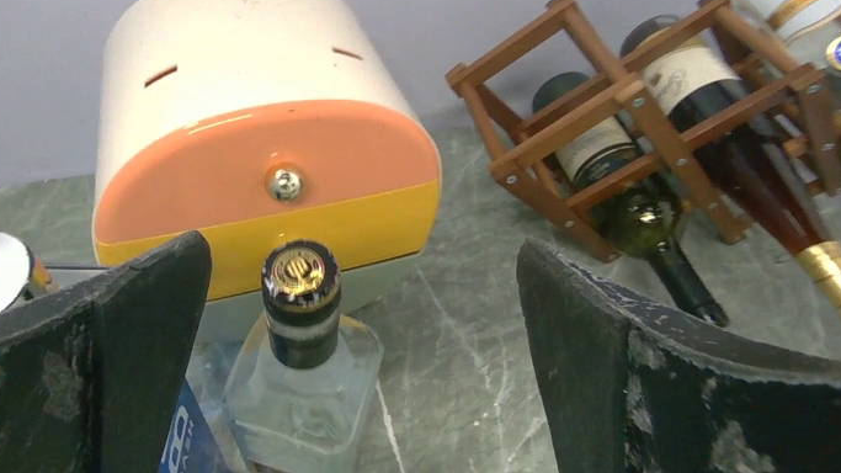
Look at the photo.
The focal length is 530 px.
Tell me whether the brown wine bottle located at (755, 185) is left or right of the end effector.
right

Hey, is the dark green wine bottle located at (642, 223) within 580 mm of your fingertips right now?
yes

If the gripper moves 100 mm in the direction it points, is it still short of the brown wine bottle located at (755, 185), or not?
yes

